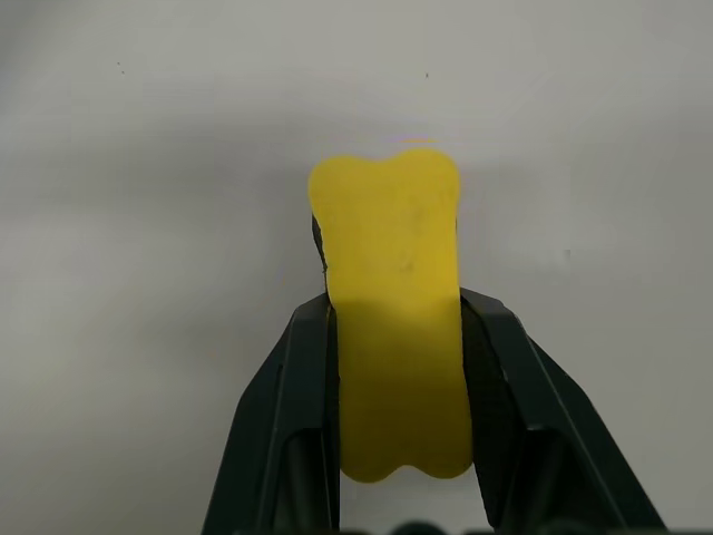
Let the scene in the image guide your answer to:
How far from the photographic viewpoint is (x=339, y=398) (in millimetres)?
81

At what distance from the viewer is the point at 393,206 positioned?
0.090 metres

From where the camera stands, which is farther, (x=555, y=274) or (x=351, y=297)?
(x=555, y=274)

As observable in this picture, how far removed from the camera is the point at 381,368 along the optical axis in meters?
0.081

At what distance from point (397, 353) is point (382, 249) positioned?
20mm

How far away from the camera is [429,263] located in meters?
0.087

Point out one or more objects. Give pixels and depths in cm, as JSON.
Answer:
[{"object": "yellow block", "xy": [396, 290], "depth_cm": 8.5}]

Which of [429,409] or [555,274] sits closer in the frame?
[429,409]

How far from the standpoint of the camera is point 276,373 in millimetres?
69

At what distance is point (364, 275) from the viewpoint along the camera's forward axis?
86 millimetres

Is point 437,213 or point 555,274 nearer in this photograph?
point 437,213

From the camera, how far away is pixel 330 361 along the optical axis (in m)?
0.073

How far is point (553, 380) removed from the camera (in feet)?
0.217

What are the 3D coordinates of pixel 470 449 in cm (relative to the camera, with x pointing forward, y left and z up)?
(7.9, -2.2, -3.3)

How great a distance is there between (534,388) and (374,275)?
0.035 metres

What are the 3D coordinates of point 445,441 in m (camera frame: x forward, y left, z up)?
(0.080, -0.017, -0.032)

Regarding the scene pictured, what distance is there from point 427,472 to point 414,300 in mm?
32

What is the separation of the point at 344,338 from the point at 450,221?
3.3 centimetres
